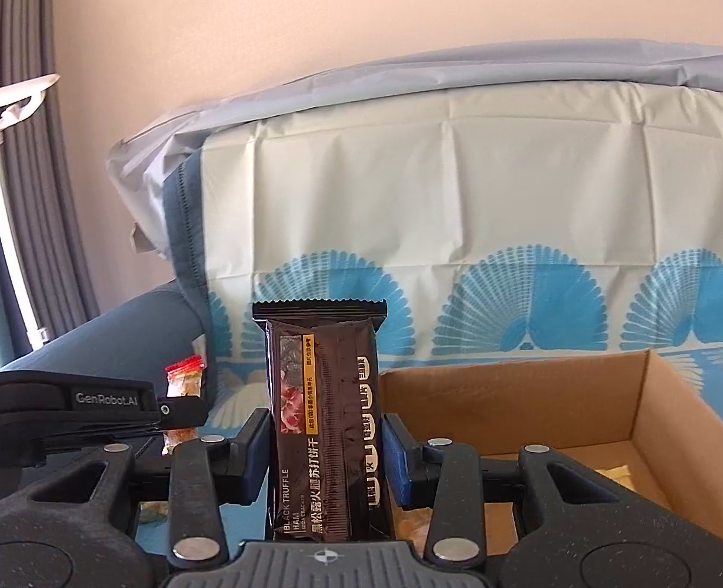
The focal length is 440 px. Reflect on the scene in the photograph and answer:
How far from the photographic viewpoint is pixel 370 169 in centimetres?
63.6

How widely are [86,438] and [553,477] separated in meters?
0.160

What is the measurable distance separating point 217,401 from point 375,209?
37.5cm

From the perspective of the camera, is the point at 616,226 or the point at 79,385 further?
the point at 616,226

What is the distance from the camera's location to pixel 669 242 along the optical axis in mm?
562

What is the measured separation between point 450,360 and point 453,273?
125 mm

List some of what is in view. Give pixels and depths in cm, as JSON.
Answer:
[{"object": "peach wall", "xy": [332, 12], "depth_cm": 73.0}]

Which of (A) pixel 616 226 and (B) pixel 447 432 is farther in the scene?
(A) pixel 616 226

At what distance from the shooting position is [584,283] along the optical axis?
593 mm

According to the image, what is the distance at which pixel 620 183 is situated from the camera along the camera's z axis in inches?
22.49

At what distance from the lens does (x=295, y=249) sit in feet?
2.135

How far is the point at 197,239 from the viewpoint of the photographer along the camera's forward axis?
0.687 metres

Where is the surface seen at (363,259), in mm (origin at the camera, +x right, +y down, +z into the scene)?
(3, -51, 647)

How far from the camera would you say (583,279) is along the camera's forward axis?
1.945 feet

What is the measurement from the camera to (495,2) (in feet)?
2.212

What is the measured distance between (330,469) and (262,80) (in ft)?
2.765

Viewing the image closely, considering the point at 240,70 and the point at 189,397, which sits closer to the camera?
the point at 189,397

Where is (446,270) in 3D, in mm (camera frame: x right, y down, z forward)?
(122, -34, 621)
